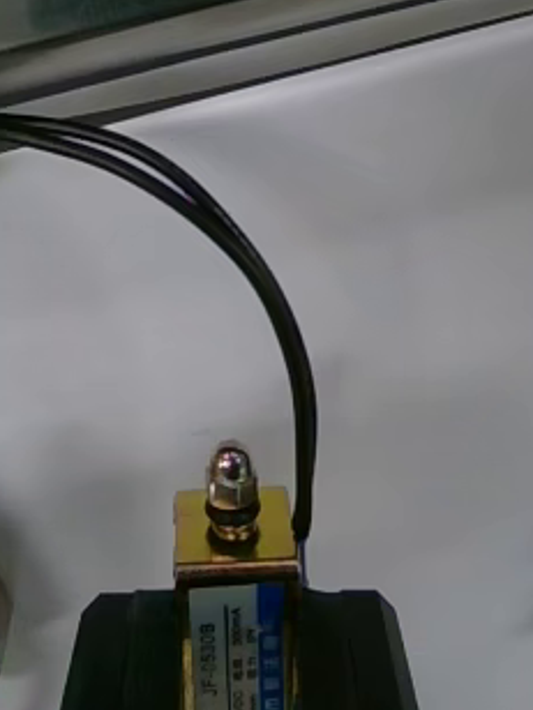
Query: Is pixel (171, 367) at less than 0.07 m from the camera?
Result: no
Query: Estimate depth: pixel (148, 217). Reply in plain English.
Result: From the viewpoint of this photo, pixel (148, 217) is 0.118 m away.
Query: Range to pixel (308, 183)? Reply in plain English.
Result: The camera is separated from pixel (308, 183) by 0.120 m.
